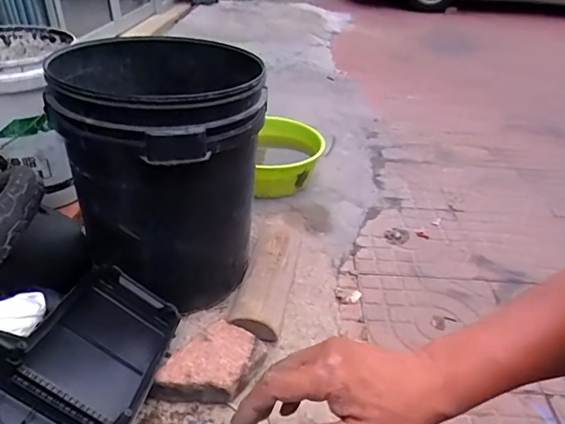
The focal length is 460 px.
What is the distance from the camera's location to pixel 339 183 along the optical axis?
1350 mm

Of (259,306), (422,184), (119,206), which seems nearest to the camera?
(119,206)

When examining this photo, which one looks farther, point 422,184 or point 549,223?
point 422,184

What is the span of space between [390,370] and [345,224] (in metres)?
0.848

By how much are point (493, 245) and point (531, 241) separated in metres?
0.120

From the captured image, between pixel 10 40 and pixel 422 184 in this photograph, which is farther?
pixel 422 184

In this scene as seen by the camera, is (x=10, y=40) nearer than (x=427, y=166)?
Yes

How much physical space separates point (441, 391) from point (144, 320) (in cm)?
56.8

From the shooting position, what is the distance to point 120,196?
2.295 feet

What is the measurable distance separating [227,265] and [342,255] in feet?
1.202

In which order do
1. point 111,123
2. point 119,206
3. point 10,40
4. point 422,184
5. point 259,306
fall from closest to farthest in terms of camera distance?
1. point 111,123
2. point 119,206
3. point 259,306
4. point 10,40
5. point 422,184

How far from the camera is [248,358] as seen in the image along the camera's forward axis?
2.379 ft

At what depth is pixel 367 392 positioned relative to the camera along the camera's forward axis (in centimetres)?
34.1

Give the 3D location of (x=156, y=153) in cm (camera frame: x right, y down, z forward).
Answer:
(-17.4, -8.1, 63.2)

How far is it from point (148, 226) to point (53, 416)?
0.292 metres

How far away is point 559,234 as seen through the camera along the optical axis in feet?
4.104

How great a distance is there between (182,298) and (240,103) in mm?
382

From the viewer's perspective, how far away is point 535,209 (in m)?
1.333

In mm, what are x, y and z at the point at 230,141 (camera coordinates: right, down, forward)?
(-78, -107, 692)

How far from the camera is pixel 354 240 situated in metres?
1.166

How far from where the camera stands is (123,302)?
0.783m

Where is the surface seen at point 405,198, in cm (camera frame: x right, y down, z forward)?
(36.8, -4.0, 136.1)

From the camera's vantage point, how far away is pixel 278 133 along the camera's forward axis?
141.8 centimetres
